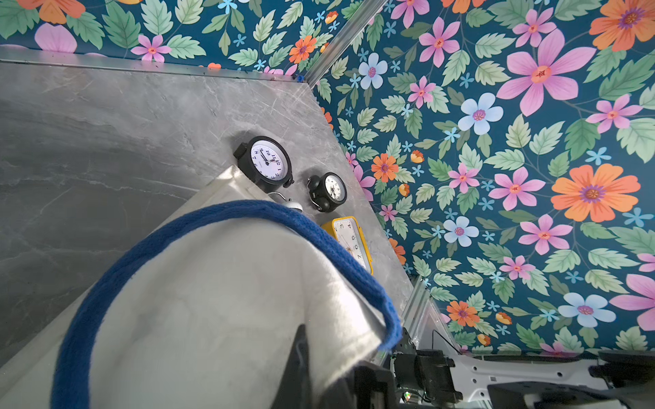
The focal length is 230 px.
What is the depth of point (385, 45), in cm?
61.2
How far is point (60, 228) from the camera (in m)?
0.265
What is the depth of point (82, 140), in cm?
30.6
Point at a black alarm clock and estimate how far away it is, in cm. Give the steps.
Location: (262, 158)
Opposite edges: (245, 142), (288, 185)
Size in the image = √((288 − 245)² + (185 − 142)²) = 61 px
Actual size ≈ 11.6 cm
Distance = focal length × actual size ÷ size in the image = 230 × 11.6 ÷ 61 = 43.7 cm
